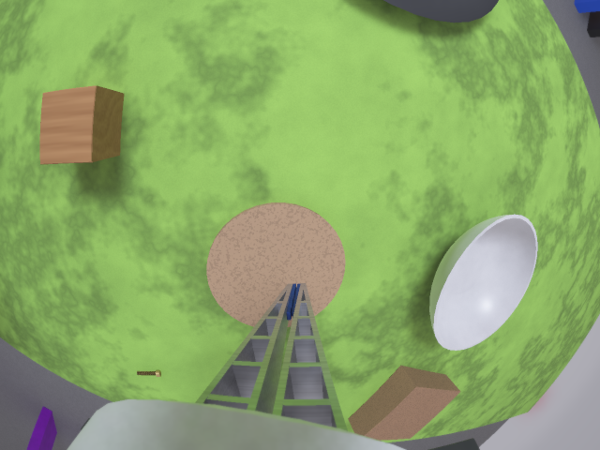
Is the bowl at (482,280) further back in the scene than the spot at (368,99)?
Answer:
Yep.
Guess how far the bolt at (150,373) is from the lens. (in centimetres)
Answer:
The bolt at (150,373) sits about 19.7 cm away.
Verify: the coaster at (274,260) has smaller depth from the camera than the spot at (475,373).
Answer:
Yep.
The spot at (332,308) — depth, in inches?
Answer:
That's 8.5 in.
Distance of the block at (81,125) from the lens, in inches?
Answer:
It's roughly 4.1 in from the lens.
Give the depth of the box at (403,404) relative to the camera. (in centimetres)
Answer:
Roughly 23.7 cm from the viewpoint.
